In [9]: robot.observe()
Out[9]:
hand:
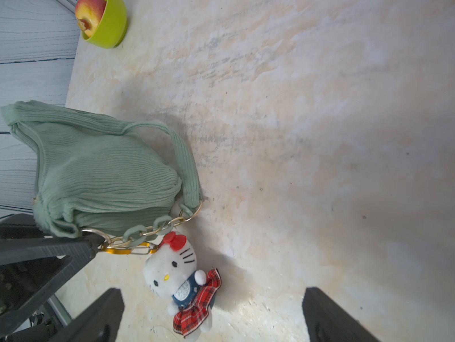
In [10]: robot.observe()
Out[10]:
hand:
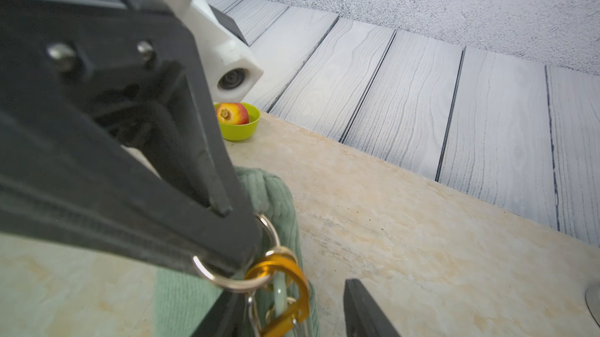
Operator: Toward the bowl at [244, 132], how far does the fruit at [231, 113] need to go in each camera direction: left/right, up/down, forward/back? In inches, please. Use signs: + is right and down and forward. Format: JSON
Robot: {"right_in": 0.9, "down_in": 1.3, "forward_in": 0.6}
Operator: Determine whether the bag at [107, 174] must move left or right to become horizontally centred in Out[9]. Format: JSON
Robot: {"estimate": "right"}
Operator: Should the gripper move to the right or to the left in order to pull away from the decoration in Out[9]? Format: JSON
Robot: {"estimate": "right"}
